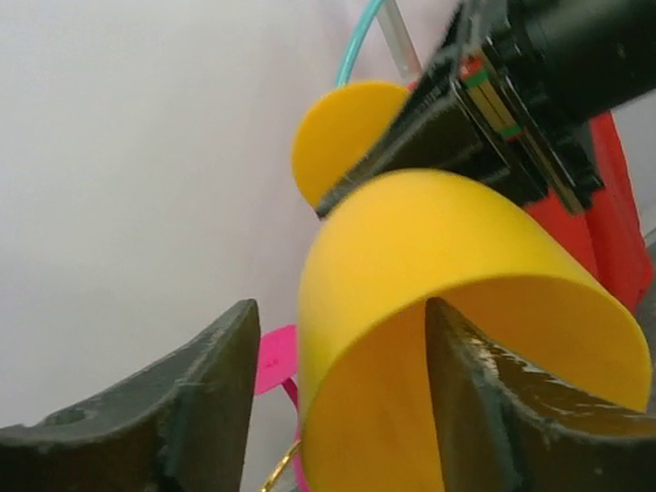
How far is the surface at <600, 8> from me, looking through this camera? A rough figure will do.
Answer: 0.17 meters.
does the surface at <323, 75> exceed 1 meter in distance from the camera
Answer yes or no.
Answer: No.
Depth check: which is nearer the camera, the surface at <430, 48> or the surface at <397, 146>?
Answer: The surface at <397, 146>.
Is it the case that the surface at <653, 36> lies farther from the camera than the surface at <403, 224>? Answer yes or no.
Answer: Yes.
If I'm looking through this camera, how far away is the surface at <319, 270>? A rough figure will do.
Answer: 0.15 meters.
